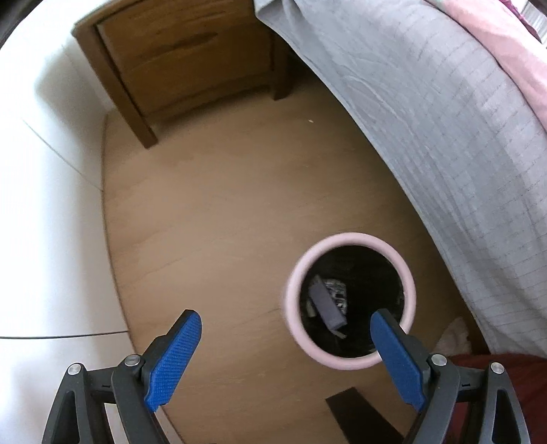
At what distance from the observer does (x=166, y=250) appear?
1.734 feet

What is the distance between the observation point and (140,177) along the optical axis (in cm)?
60.3

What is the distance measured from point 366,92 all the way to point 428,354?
38.4 cm

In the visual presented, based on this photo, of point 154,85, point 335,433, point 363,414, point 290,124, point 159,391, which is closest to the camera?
point 159,391

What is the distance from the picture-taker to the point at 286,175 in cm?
59.6

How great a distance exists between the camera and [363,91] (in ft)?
1.072

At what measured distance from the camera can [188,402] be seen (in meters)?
0.402

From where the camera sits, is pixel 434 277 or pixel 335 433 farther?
pixel 434 277

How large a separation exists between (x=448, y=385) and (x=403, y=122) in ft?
1.107

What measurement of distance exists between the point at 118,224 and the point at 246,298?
1.377 ft

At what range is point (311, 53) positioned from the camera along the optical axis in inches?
14.95

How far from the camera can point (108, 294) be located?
45.0 centimetres

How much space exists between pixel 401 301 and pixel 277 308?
0.282 meters

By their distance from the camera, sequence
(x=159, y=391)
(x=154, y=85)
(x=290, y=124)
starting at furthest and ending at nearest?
(x=290, y=124)
(x=154, y=85)
(x=159, y=391)

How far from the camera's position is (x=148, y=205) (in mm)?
570

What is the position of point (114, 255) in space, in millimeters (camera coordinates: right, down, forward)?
(-437, 77, 525)

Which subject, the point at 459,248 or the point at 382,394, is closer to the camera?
the point at 459,248

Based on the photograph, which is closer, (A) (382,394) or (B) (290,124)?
(A) (382,394)

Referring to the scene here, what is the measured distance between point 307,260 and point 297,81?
728mm

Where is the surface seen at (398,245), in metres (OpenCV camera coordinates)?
(0.320, 0.055, 0.533)

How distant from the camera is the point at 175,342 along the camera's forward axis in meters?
0.078

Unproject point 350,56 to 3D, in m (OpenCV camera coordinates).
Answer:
(0.121, -0.280, 0.298)

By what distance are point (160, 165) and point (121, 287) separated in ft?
1.172
